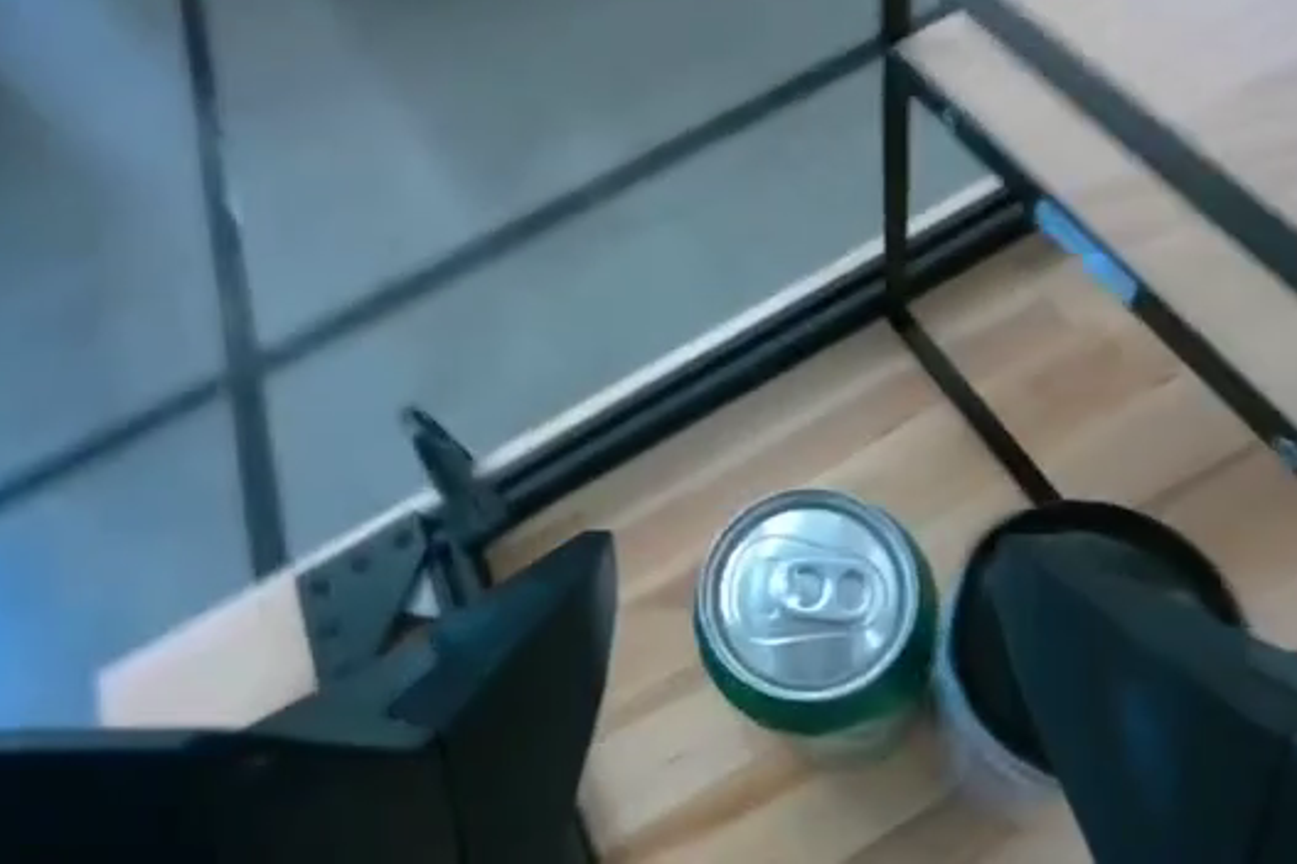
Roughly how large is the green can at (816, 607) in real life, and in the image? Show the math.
Actual span ~ 6.3 cm
Endpoints: (796, 736), (835, 490)
Apparent span = sqrt((835 - 796)**2 + (736 - 490)**2) = 249 px
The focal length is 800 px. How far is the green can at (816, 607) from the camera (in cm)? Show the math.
Depth = focal length * actual span / apparent span = 800 * 6.3 / 249 = 20.2 cm
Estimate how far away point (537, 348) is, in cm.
149.2
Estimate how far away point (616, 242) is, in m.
1.571
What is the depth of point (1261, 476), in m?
0.309
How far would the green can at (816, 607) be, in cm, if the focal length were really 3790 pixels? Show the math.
Depth = focal length * actual span / apparent span = 3790 * 6.3 / 249 = 95.9 cm
